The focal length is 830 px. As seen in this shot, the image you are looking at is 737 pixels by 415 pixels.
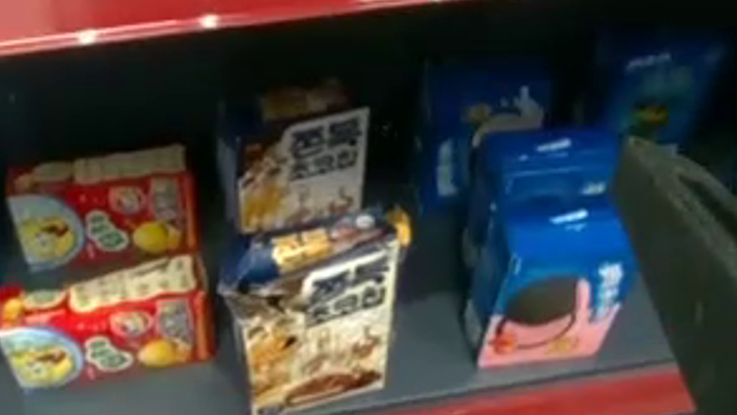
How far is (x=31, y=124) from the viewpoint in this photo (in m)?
0.69

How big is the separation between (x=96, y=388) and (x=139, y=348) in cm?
5.2

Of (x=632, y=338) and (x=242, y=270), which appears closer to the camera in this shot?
(x=242, y=270)

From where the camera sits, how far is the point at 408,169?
0.79 metres

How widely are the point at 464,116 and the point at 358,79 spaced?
0.351 feet

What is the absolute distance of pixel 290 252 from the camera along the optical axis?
524 millimetres

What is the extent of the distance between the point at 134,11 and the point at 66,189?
1.213 ft

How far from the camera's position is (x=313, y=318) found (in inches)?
21.29

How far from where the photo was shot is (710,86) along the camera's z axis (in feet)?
2.56

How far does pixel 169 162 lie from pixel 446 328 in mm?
256

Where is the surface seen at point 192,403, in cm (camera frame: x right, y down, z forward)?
(-13.2, 14.7, 61.0)

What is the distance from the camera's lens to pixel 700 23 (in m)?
0.80

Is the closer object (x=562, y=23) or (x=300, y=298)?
(x=300, y=298)

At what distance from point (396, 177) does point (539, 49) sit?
168 mm

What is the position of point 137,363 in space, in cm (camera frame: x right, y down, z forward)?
(-17.5, 11.8, 60.8)

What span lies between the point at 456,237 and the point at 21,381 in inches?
14.87

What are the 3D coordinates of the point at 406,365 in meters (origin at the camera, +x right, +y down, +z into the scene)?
(0.025, 0.122, 0.654)

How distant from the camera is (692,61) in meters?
0.75

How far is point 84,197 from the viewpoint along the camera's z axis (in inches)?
25.07

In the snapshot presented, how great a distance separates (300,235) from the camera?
0.53m
